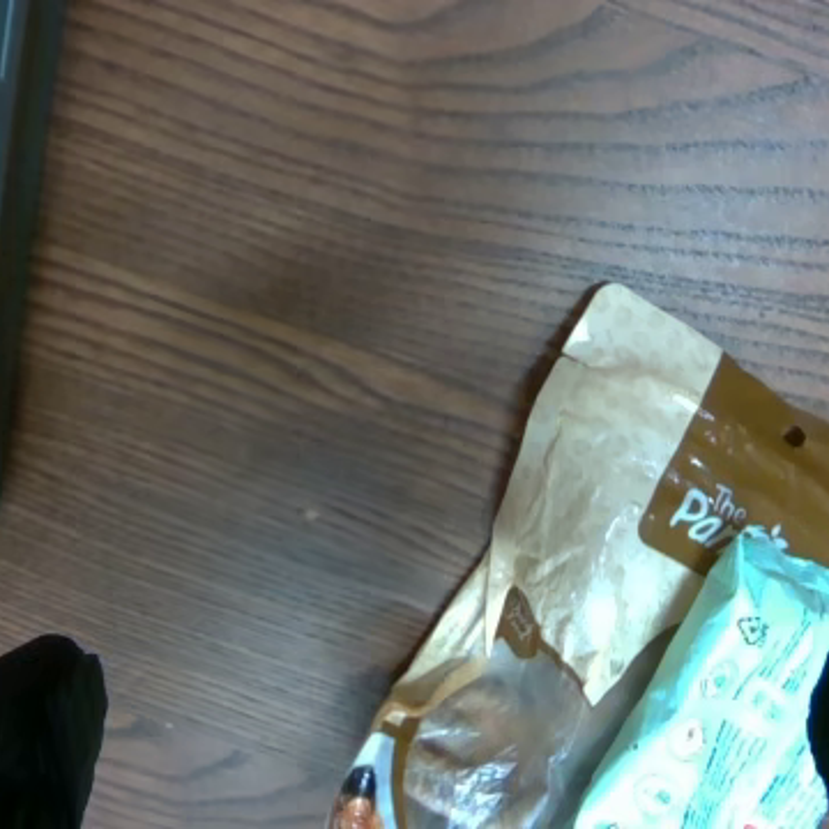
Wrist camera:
<question>If the goal is to move the gripper toward the teal-and-white plastic packet seen at <708, 761>, is the correct sideways direction left or right?</question>
<answer>right</answer>
<question>Sideways direction to move the gripper away from the shiny crinkled plastic wrapper seen at <671, 459>?</question>
<answer>left</answer>
<question>Picture-wise, does getting the teal-and-white plastic packet seen at <708, 761> to the shiny crinkled plastic wrapper seen at <671, 459> require moving it down or up?</question>
<answer>up</answer>
<question>Would a 0.3 meters advance of the gripper push its fingertips past the spot where they're even with the shiny crinkled plastic wrapper seen at <671, 459>?</question>
<answer>yes</answer>
